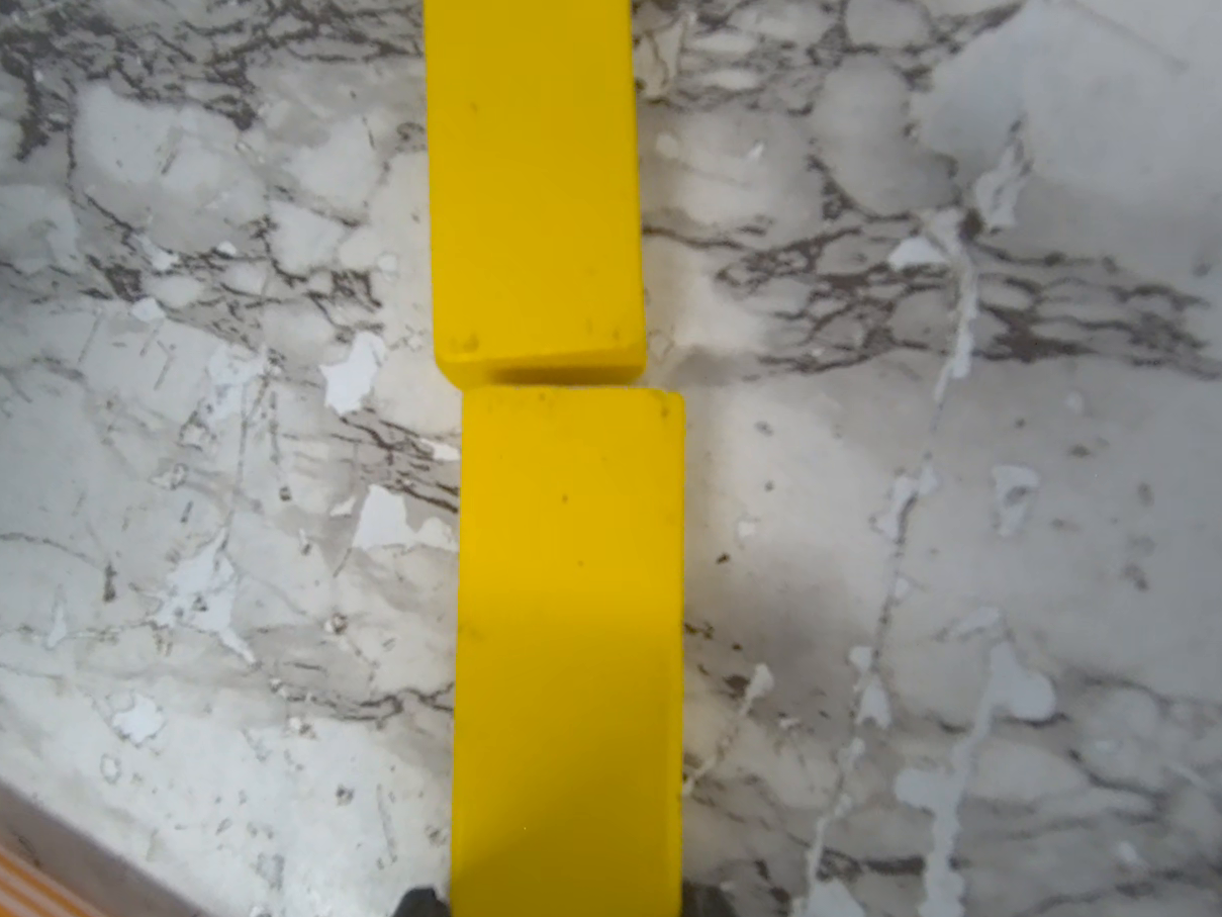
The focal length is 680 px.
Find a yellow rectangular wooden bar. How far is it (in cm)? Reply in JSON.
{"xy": [531, 82], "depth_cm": 9.2}
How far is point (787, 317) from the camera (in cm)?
10.2
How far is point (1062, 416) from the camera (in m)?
0.096
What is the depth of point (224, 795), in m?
0.110
